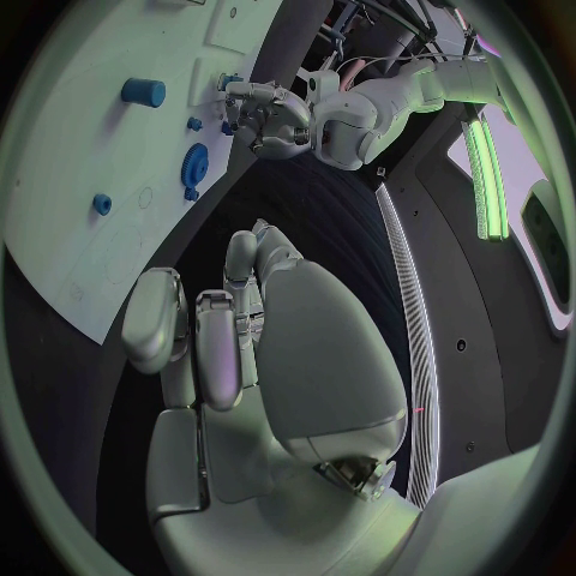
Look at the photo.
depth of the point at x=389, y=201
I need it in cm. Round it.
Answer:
Approx. 191cm
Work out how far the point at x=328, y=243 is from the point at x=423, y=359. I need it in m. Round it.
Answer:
Approx. 1.11m
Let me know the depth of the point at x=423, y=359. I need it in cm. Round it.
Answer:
Approx. 101cm
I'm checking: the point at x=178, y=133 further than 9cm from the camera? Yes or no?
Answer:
Yes
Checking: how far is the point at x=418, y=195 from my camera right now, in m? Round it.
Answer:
Approx. 1.45m
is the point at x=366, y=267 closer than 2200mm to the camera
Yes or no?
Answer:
Yes
